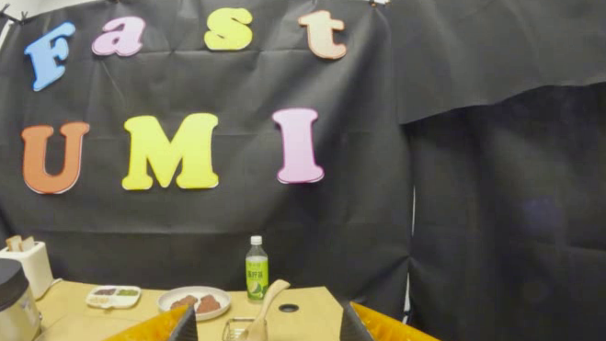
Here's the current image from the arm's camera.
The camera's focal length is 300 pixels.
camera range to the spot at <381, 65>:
1.142 meters
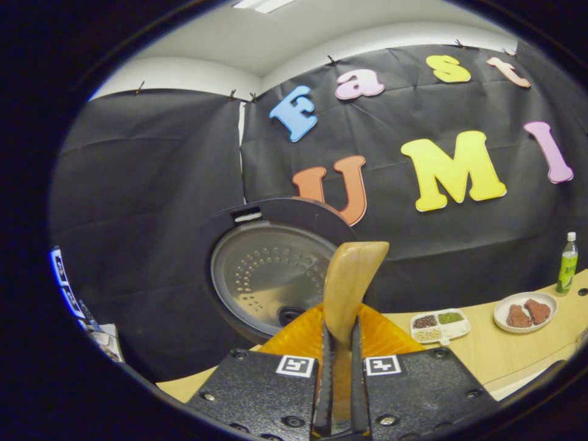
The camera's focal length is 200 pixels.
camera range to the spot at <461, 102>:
0.424 meters
